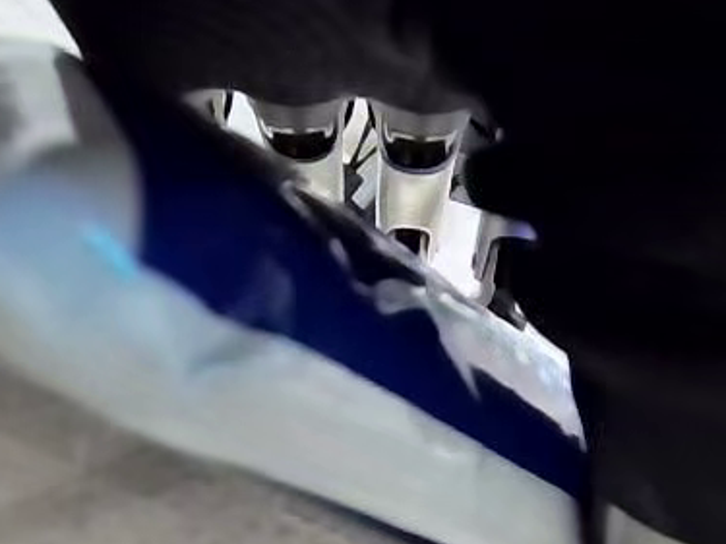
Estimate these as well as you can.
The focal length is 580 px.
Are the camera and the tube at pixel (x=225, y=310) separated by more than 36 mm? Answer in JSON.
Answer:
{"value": true}
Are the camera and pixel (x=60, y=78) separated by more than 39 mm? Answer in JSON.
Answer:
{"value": true}
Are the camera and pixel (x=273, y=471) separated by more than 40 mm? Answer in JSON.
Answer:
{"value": true}
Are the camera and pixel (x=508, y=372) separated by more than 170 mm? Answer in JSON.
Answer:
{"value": false}
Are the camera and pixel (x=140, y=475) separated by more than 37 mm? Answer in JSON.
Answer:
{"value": true}
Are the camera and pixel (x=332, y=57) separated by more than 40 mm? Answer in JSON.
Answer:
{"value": true}
